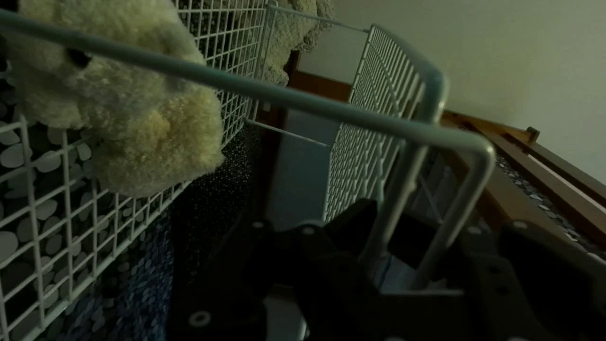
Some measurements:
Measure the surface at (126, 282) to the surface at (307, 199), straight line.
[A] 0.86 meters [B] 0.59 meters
A
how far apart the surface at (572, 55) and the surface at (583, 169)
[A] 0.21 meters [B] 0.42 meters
B
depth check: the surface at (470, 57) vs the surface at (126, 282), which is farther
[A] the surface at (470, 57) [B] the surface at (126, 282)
A
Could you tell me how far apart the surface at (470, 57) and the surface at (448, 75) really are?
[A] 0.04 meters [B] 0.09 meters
B
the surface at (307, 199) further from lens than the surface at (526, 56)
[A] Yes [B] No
A
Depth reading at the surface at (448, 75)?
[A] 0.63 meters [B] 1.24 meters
B
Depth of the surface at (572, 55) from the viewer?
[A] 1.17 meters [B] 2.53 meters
A
